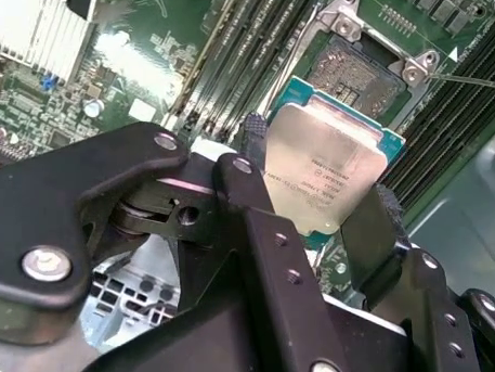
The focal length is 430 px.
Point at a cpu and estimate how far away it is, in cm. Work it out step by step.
Pixel: (324, 169)
Edges: (267, 128), (362, 197)
Size in pixels = √((362 − 267)² + (197 − 128)²) = 117 px
True size ≈ 4.2 cm
Depth = focal length × true size / size in pixels = 430 × 4.2 / 117 = 15.4 cm
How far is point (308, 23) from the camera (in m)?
0.227
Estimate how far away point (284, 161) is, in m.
0.145
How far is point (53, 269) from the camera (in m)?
0.061
